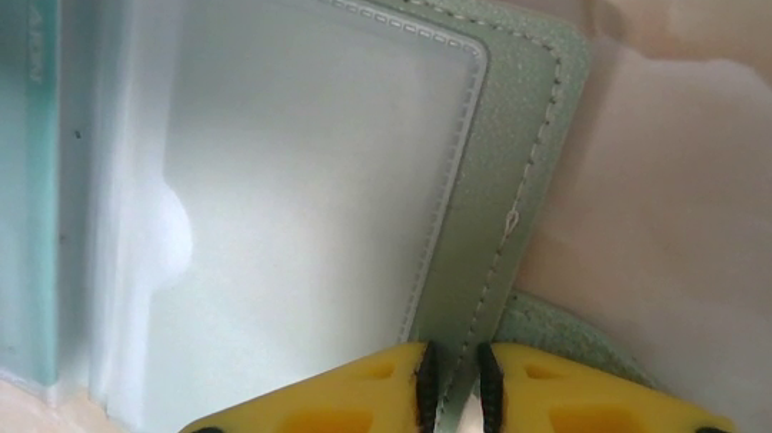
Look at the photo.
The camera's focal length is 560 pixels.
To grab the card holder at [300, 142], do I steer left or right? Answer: Left for the card holder at [300, 142].
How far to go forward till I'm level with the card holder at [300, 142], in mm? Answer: 13 mm or so.
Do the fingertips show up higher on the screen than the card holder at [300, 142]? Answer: No.
